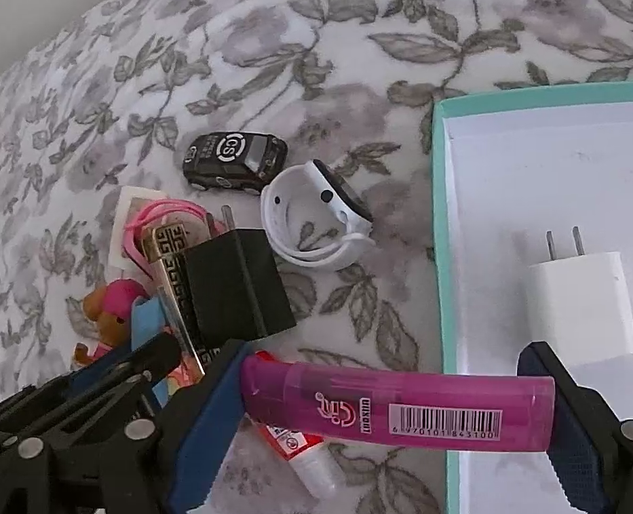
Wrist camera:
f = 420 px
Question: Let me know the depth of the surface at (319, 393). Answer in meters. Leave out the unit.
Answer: 0.096

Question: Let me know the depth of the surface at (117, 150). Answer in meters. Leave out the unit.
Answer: 0.309

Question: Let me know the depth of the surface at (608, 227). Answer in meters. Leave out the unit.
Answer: 0.156

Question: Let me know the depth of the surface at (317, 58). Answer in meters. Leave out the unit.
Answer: 0.253

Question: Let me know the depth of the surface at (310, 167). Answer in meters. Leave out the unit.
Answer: 0.193

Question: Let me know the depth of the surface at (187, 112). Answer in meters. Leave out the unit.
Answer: 0.289

